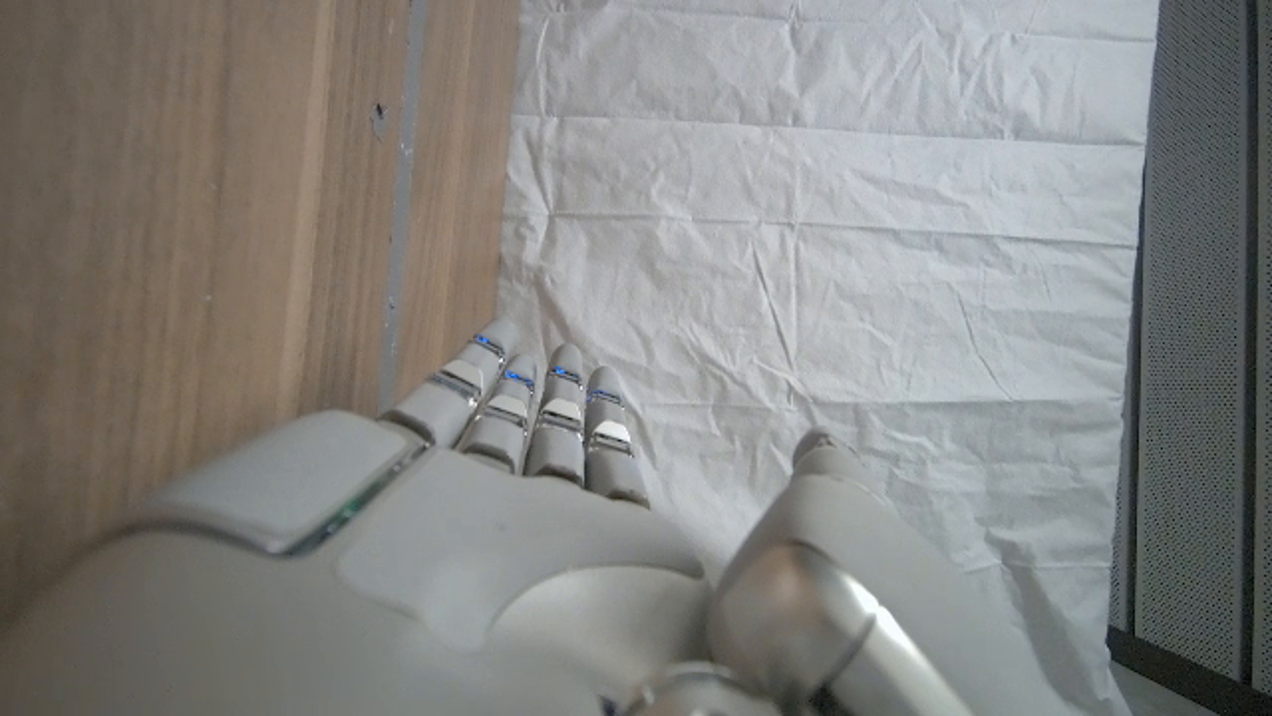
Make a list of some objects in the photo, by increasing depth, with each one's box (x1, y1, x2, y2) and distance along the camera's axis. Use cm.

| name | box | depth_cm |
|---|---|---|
| wooden cabinet | [0, 0, 517, 621] | 13.0 |
| white cloth sheet | [499, 0, 1157, 714] | 55.1 |
| gray perforated metal panel | [1109, 473, 1131, 630] | 114.9 |

